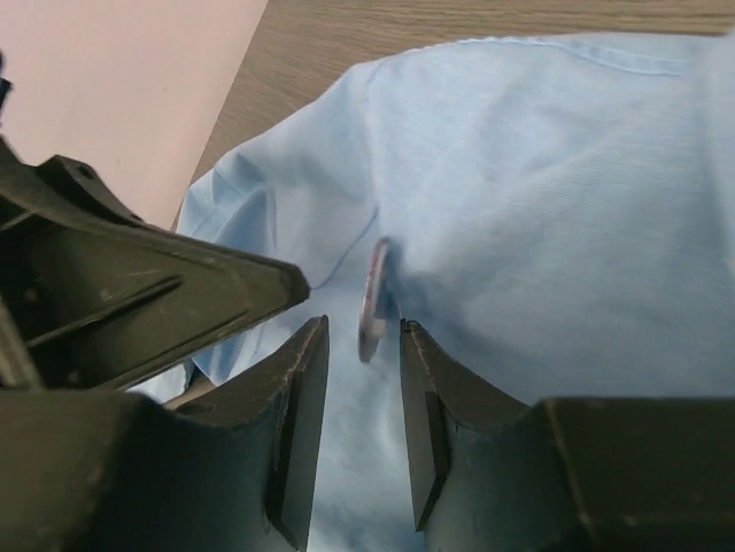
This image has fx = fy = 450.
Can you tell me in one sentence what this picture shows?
Dark gripper fingers are positioned around a small, thin, silvery object at a light blue cloth, with a brown wood-like surface behind.
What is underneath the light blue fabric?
A brown, wood-like surface
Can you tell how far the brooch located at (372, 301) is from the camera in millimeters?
156mm
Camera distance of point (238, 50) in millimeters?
403mm
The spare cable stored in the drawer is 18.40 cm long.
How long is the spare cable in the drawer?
The spare cable is 18.40 cm long.
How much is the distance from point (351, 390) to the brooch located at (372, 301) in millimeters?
38mm
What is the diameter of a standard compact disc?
12 centimetres
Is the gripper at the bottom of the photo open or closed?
It is open, with a gap between its two fingers.
